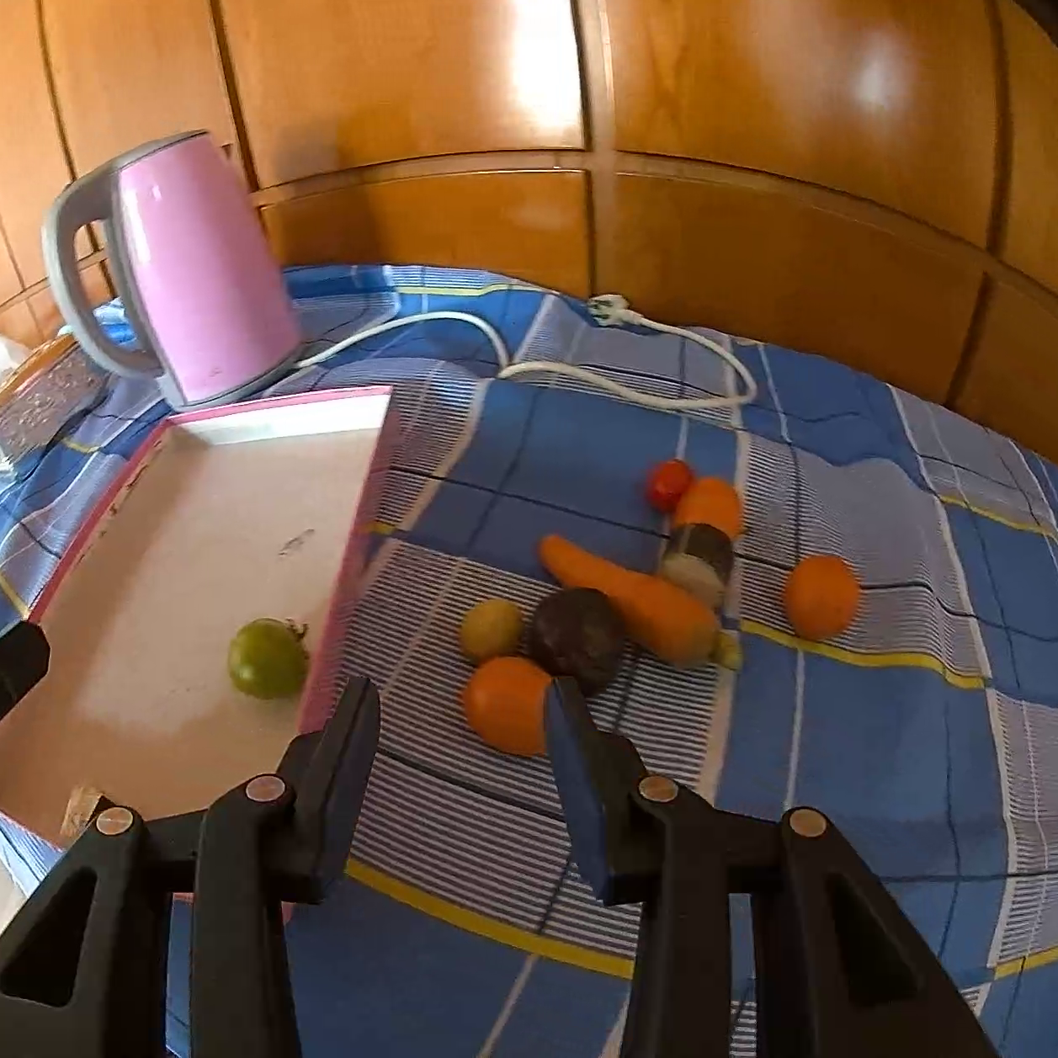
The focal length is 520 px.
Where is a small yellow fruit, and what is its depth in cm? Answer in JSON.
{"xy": [491, 628], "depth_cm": 20.1}
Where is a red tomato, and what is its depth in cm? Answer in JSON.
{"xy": [670, 482], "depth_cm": 25.4}
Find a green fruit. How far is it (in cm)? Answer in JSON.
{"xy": [268, 658], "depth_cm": 18.6}
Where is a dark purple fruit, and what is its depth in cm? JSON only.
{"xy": [576, 637], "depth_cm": 18.7}
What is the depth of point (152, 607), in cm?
24.5
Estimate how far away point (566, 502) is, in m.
0.275
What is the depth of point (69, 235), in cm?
23.7
